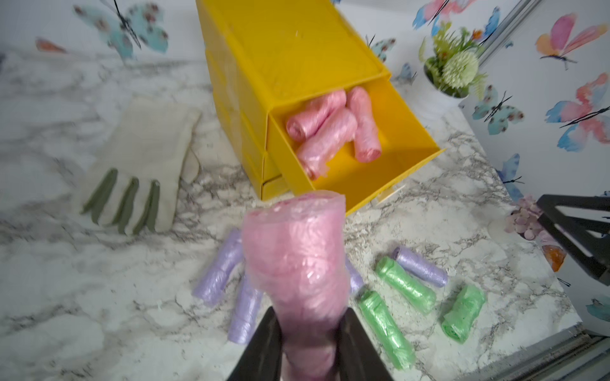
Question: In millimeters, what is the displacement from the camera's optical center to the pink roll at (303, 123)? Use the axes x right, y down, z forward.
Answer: [-5, -78, 251]

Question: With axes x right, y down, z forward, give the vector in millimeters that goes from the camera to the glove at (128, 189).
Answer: [-289, -7, 343]

